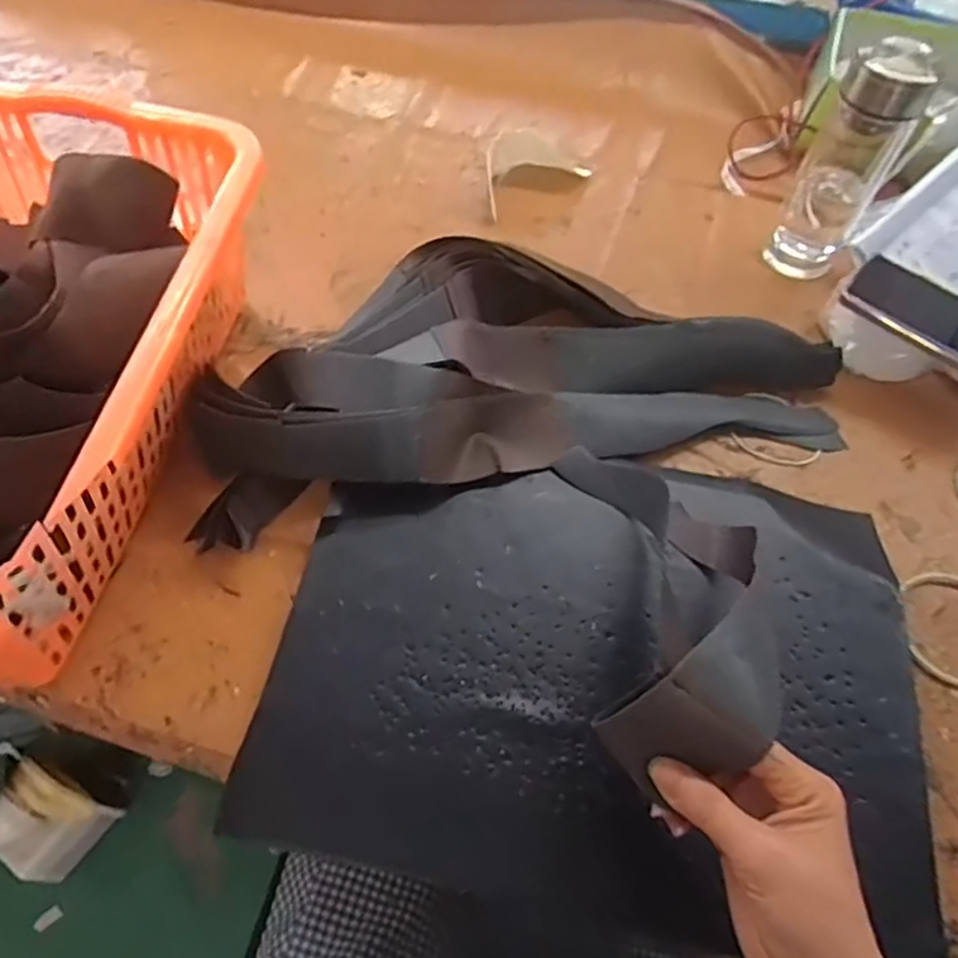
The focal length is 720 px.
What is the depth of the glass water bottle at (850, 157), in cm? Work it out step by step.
Endpoints: (913, 39), (801, 280)
True size: about 24.0 cm
Size in the image = sqrt((913 - 801)^2 + (280 - 39)^2) = 266 px
Distance from the camera = focal length * true size / size in the image = 720 * 24.0 / 266 = 65.0 cm
